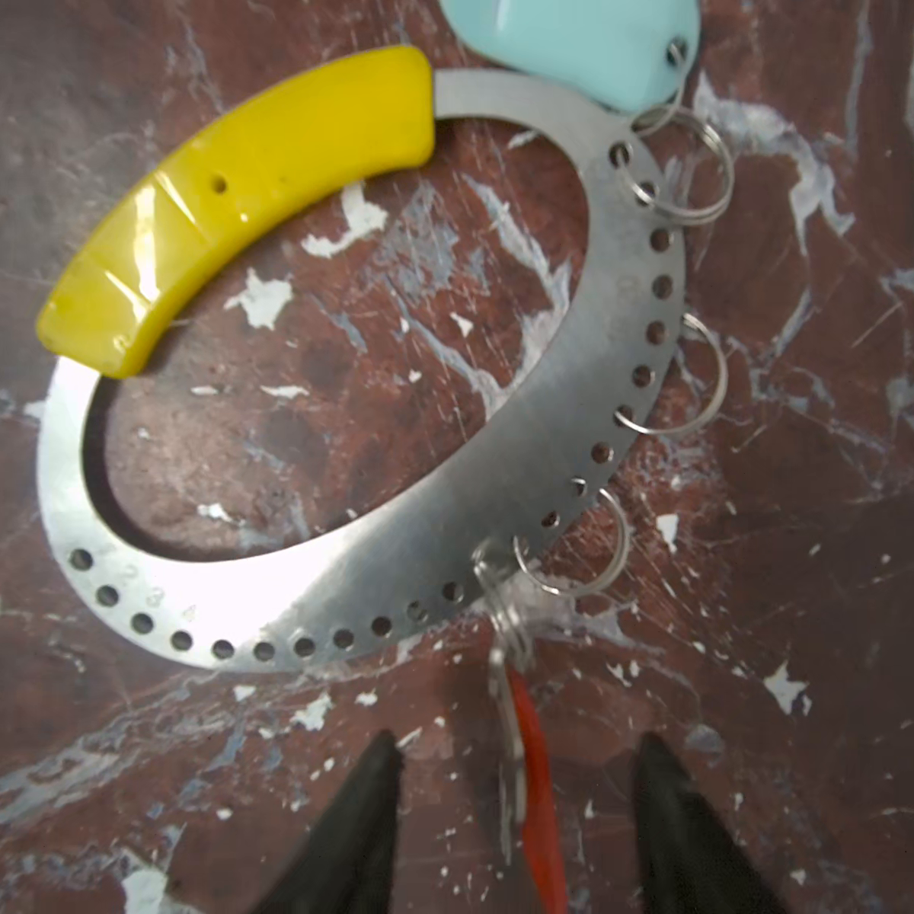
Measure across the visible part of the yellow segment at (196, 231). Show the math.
Actual size: about 8.3 cm
Edges: (44, 343), (427, 62)
Size in pixels = sqrt((427 - 44)^2 + (343 - 62)^2) = 475 px
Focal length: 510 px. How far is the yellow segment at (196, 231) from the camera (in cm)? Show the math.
Depth = focal length * actual size / size in pixels = 510 * 8.3 / 475 = 8.9 cm
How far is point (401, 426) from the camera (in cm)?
10.6
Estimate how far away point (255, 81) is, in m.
0.094
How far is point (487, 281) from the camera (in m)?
0.103
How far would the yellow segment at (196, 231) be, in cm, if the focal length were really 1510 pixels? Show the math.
Depth = focal length * actual size / size in pixels = 1510 * 8.3 / 475 = 26.4 cm
